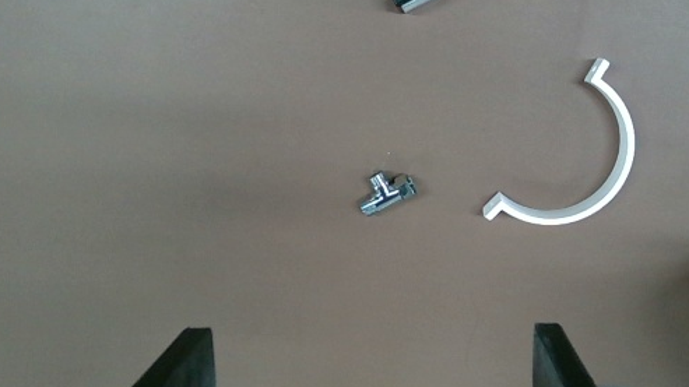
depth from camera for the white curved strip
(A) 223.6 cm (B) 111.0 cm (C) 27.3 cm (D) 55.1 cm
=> D
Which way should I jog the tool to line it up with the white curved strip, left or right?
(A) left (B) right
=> B
